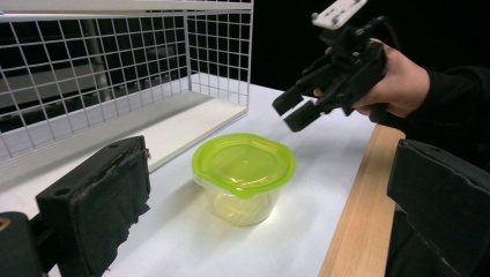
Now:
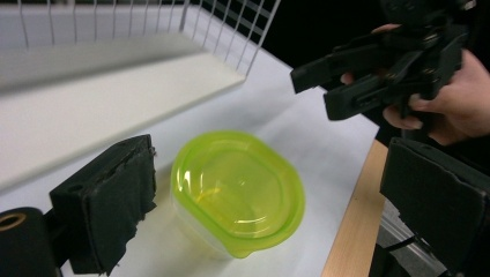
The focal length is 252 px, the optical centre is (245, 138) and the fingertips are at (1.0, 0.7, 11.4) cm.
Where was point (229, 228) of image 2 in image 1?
[239, 185]
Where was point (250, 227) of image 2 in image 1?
[256, 183]
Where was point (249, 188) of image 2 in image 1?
[251, 164]
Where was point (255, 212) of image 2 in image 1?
[259, 176]
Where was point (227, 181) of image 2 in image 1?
[234, 164]
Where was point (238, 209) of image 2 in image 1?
[245, 176]
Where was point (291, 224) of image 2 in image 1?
[286, 174]
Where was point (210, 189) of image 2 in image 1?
[222, 171]
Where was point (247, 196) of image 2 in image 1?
[251, 169]
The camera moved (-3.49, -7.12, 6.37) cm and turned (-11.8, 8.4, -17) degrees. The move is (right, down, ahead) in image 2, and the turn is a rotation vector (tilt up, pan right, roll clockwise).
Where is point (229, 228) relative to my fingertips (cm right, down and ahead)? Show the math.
Same point in image 1: (239, 185)
Lens distortion: small
Without the rotation = (239, 185) rotated by (11.8, -8.4, 17) degrees = (197, 124)
Parallax in y = 124 - 228 = -104 px
Pixels from centre = 124 - 138 = -14 px
Depth = (focal length × move down - pixels from centre × move ahead) / parallax = (252 × (-7.12) - (-14) × 6.37) / (-104) = (-1794.24 - (-89.18)) / (-104) = -1705.06 / (-104) = 16.4 cm
Right of the camera = (x - centre x) × depth / focal length = (229 - 245) × 16.4 / 252 = -1.0 cm
Down from the camera = (y - centre y) × depth / focal length = (228 - 138) × 16.4 / 252 = 5.9 cm
Offset = (right, down, depth) - fingertips = (-1.0, 5.9, 16.4) - (1.0, 0.7, 11.4) = (-2.0, 5.2, 5.0) cm
Between the fingers? no
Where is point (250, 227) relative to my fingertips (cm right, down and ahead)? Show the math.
Same point in image 1: (256, 183)
Lens distortion: small
Without the rotation = (256, 183) rotated by (11.8, -8.4, 17) degrees = (214, 127)
Parallax in y = 127 - 227 = -100 px
Pixels from centre = 127 - 138 = -11 px
Depth = (focal length × move down - pixels from centre × move ahead) / parallax = (252 × (-7.12) - (-11) × 6.37) / (-100) = (-1794.24 - (-70.07)) / (-100) = -1724.17 / (-100) = 17.2 cm
Right of the camera = (x - centre x) × depth / focal length = (250 - 245) × 17.2 / 252 = 0.3 cm
Down from the camera = (y - centre y) × depth / focal length = (227 - 138) × 17.2 / 252 = 6.1 cm
Offset = (right, down, depth) - fingertips = (0.3, 6.1, 17.2) - (1.0, 0.7, 11.4) = (-0.7, 5.4, 5.8) cm
Between the fingers? no
